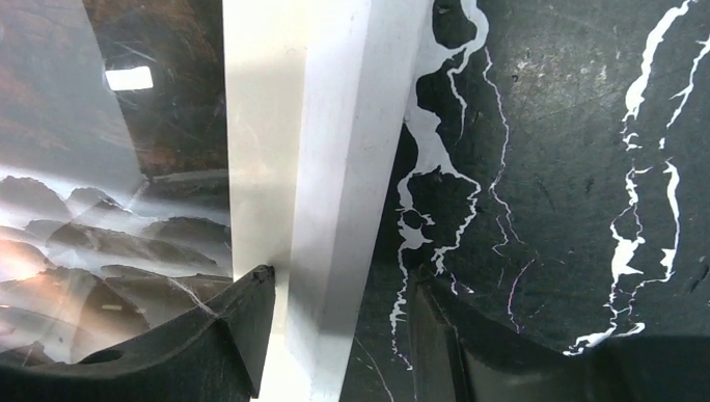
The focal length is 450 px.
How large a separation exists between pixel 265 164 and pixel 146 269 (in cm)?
6.7

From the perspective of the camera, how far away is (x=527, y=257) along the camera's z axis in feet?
0.46

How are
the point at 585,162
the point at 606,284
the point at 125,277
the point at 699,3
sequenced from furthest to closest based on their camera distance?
1. the point at 125,277
2. the point at 606,284
3. the point at 585,162
4. the point at 699,3

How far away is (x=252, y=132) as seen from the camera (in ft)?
0.41

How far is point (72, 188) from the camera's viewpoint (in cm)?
14.3

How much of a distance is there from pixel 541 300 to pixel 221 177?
112 mm

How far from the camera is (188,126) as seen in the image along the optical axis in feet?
0.42

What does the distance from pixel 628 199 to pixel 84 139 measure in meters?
0.16

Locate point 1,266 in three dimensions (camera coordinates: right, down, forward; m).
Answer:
(-0.133, 0.025, 0.168)

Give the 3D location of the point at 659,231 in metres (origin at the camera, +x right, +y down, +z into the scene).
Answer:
(0.089, 0.009, 0.129)

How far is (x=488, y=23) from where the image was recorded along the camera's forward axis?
0.344 feet

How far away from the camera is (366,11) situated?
104mm

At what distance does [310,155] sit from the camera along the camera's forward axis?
0.13 metres

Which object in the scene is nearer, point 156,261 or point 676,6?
point 676,6

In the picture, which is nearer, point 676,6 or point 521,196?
point 676,6

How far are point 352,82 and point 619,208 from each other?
8.4 cm

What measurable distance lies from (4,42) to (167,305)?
98 millimetres

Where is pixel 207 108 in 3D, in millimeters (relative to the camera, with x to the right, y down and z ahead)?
(-40, -25, 123)

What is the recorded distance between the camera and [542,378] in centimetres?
4.2

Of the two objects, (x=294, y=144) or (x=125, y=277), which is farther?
(x=125, y=277)

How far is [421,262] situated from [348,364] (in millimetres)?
66

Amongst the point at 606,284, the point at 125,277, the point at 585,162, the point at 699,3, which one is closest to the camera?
the point at 699,3

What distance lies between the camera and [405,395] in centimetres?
19.3
